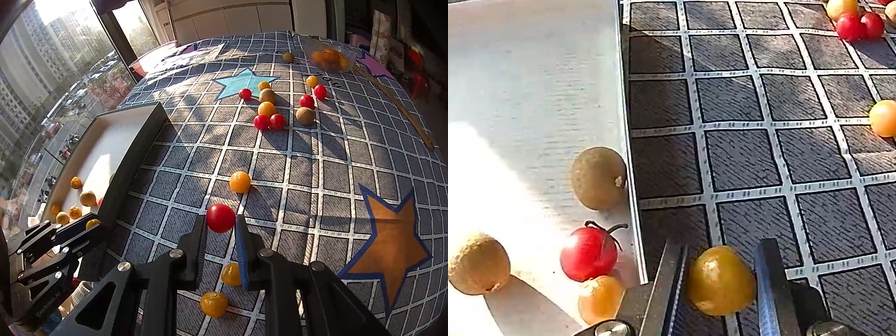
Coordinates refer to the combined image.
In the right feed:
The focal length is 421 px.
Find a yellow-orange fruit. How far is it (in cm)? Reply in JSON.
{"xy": [719, 281], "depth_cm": 10.6}
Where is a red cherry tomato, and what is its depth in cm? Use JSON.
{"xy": [587, 254], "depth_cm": 15.0}
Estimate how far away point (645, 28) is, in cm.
27.5
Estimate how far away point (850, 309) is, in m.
0.17
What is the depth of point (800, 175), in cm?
21.0
